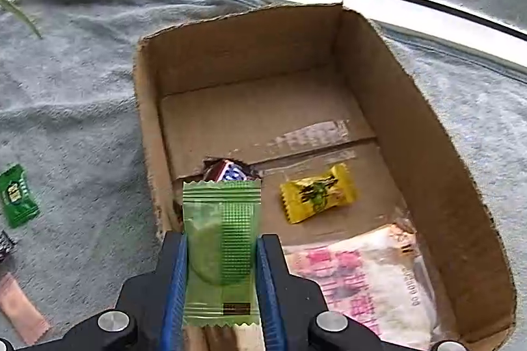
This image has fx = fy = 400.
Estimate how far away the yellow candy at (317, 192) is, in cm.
26.7
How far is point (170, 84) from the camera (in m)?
0.30
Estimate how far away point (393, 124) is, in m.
0.26
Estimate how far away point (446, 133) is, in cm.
21.3
